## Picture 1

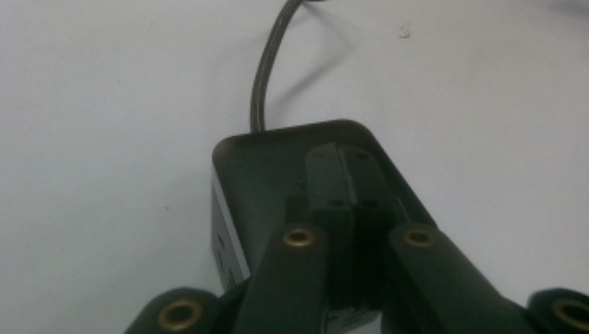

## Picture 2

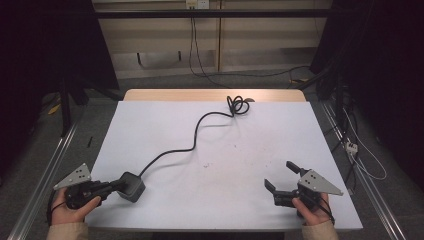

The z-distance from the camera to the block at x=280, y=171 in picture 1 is 0.102m.
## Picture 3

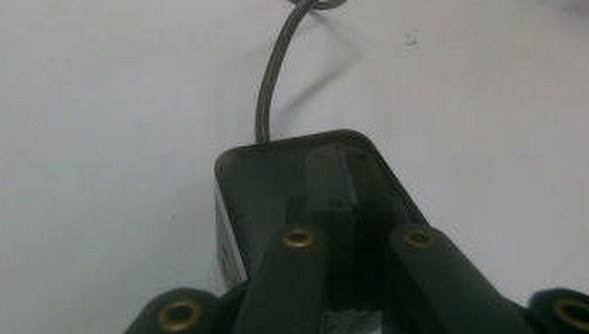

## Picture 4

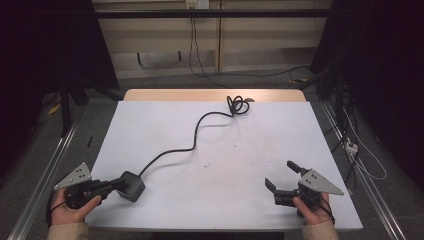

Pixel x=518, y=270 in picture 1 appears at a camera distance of 0.180m.
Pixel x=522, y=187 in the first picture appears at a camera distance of 0.218m.
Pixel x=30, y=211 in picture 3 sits 0.168m from the camera.
